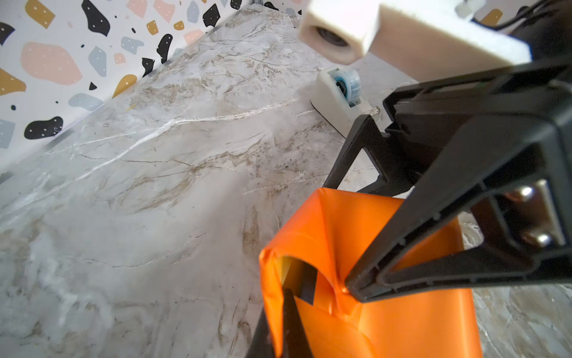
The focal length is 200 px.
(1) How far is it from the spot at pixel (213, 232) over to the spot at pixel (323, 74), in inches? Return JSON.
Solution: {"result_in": 10.6}
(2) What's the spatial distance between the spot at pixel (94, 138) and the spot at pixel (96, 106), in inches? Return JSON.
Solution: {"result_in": 3.9}
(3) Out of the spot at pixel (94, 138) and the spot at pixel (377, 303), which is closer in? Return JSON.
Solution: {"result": "spot at pixel (377, 303)"}
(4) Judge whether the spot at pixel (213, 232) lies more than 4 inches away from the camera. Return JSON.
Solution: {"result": true}
